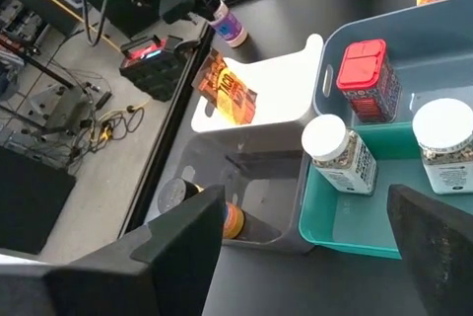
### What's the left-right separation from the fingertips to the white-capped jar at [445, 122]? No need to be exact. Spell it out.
right twelve centimetres

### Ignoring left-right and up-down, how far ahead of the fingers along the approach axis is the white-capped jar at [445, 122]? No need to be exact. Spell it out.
fourteen centimetres

